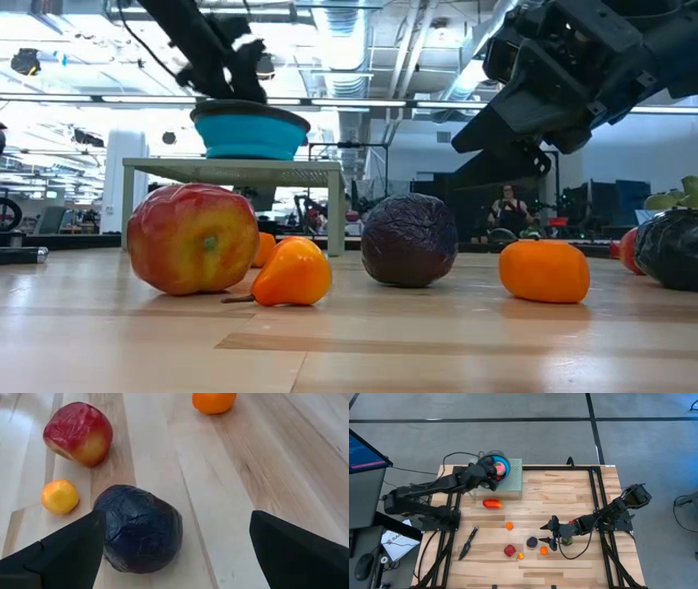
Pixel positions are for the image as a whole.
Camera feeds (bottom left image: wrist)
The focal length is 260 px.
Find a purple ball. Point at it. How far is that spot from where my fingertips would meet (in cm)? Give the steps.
Where the fingertips would meet: at (180, 521), depth: about 10.9 cm
Purple ball: at (138, 529), depth: about 15.2 cm
Forward = object depth - fingertip depth = 15.2 - 10.9 = 4.3 cm
Right of the fingertips: about -2.1 cm
Down from the fingertips: about 1.2 cm
Total distance = sqrt(forward^2 + right^2 + down^2) = sqrt(4.3^2 + (-2.1)^2 + 1.2^2) = 4.9 cm
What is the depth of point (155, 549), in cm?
15.4
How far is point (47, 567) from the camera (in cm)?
6.1
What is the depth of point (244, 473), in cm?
21.4
